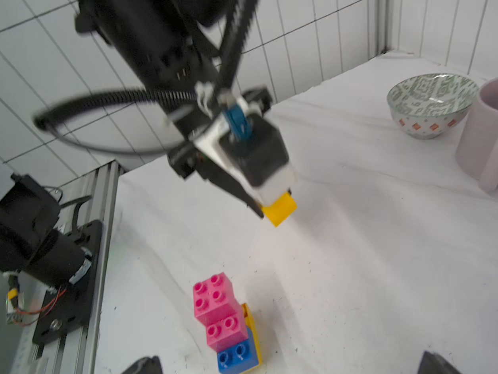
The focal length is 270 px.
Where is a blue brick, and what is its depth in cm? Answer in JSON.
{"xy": [236, 359], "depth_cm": 23.9}
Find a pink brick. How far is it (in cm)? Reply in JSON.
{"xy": [215, 303], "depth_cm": 23.5}
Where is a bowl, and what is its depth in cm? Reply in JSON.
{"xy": [431, 99], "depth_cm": 42.9}
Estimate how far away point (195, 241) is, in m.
0.400
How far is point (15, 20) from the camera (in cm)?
45.6
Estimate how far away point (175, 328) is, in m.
0.314
